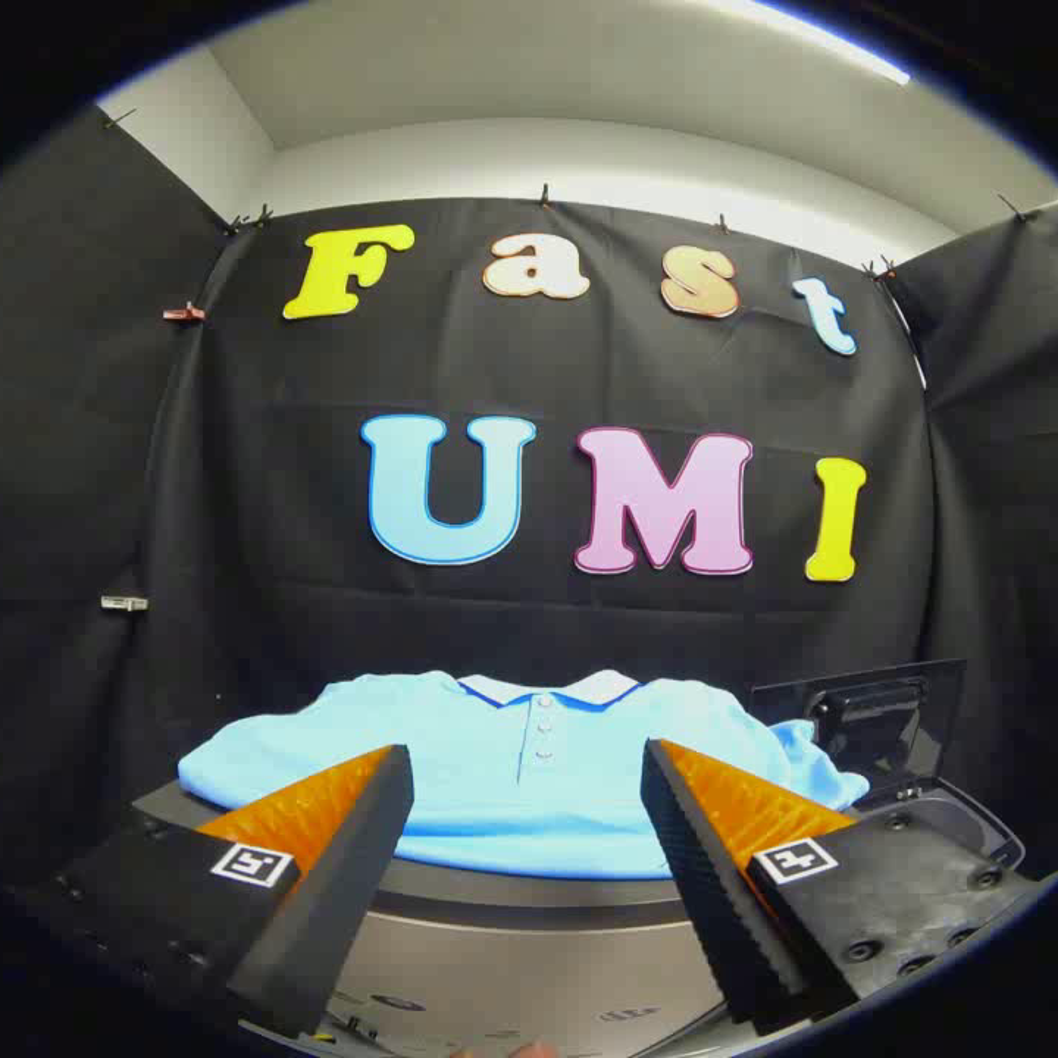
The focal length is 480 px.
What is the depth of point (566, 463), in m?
0.88
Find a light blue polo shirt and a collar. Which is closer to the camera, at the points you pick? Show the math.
Light blue polo shirt: at (523, 751), depth ≈ 28.7 cm
Collar: at (601, 688), depth ≈ 37.9 cm
Comparison: 28.7 < 37.9
Closer to the camera: light blue polo shirt
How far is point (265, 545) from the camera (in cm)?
84.6
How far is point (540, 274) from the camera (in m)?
0.89
